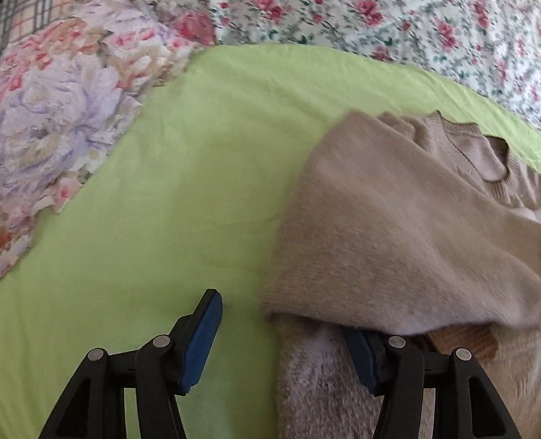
is the point at (152,283) more distant from the lens than the point at (398,326)
Return a boolean.
Answer: True
What's the distance from my viewpoint to the point at (216,250)?
Answer: 144 millimeters.
Has the point at (413,229) got more than 40 millimeters of space between it and the camera? Return a boolean.
Answer: True
Estimate the camera's range to the point at (134,412).
Answer: 83 millimeters.
